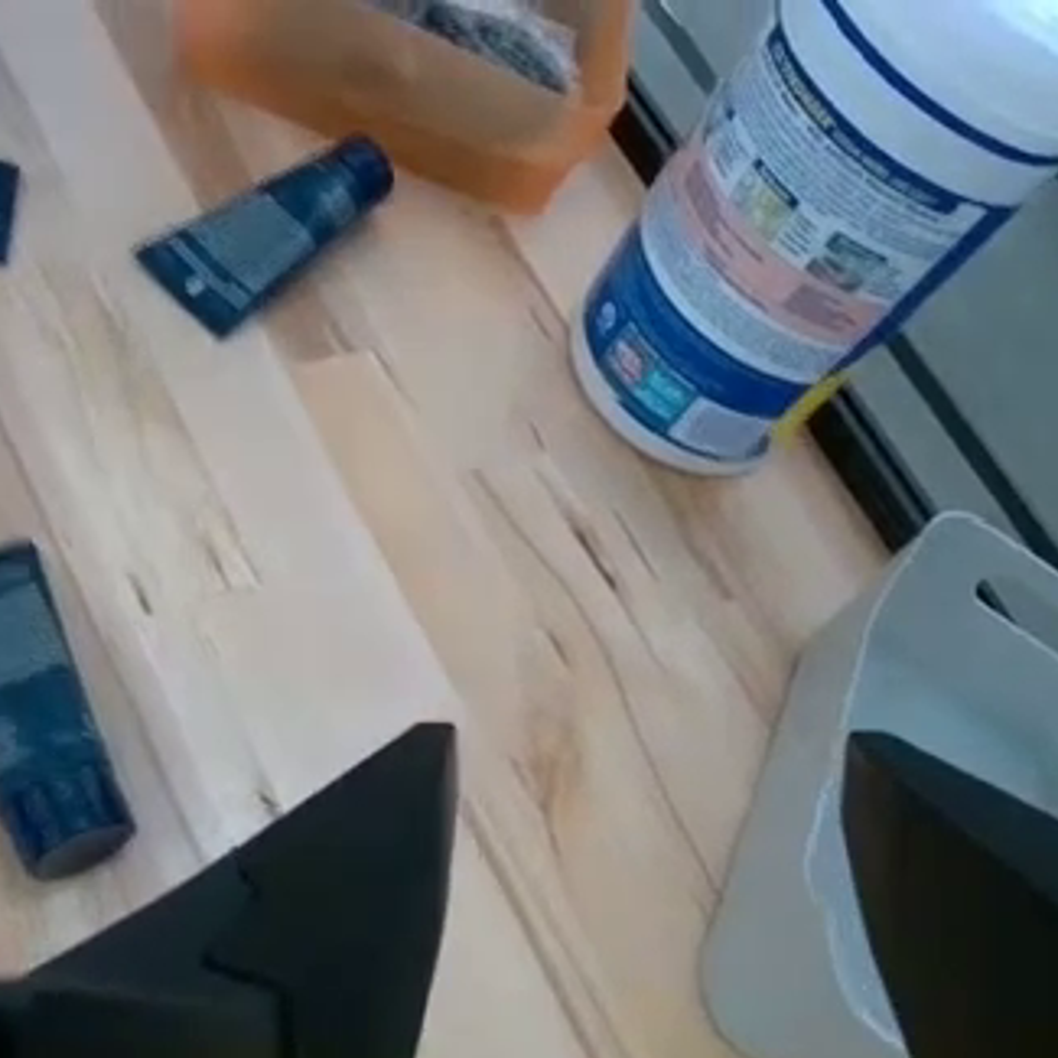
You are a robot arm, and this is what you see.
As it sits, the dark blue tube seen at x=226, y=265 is 0.027 m tall.
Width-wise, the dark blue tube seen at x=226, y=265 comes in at 0.037 m.
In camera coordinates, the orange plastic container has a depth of 0.438 m.
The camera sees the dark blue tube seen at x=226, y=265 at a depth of 0.391 m.
